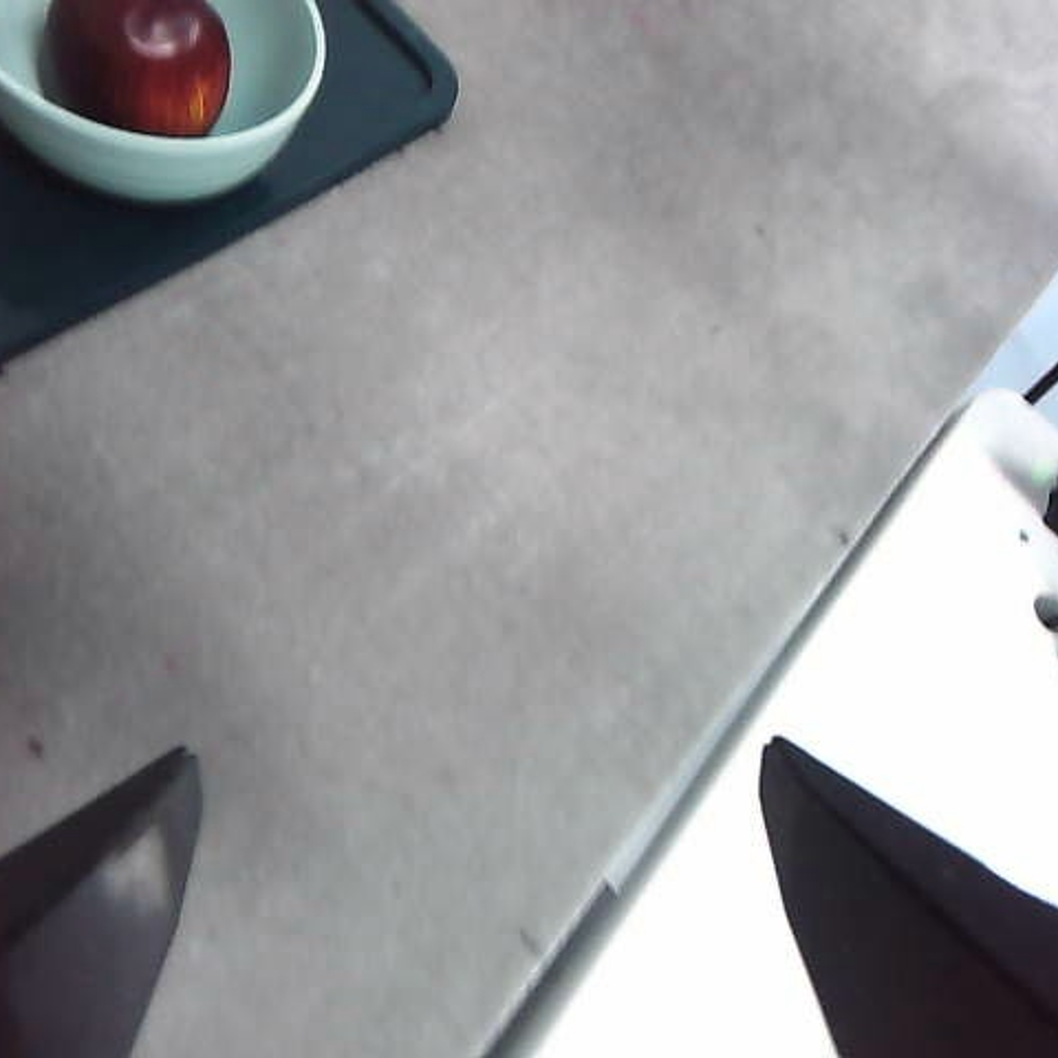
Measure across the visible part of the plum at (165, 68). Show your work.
Actual size ≈ 5.9 cm
Endpoints: (54, 68), (230, 68)
Apparent size = 230 − 54 = 176 px
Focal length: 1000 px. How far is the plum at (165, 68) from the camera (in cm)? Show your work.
Distance = focal length × actual size / apparent size = 1000 × 5.9 / 176 = 33.5 cm
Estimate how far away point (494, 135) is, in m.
0.45
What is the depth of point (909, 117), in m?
0.57
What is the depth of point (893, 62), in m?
0.59
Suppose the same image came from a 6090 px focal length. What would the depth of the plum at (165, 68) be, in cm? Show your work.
Distance = focal length × actual size / apparent size = 6090 × 5.9 / 176 = 204.2 cm
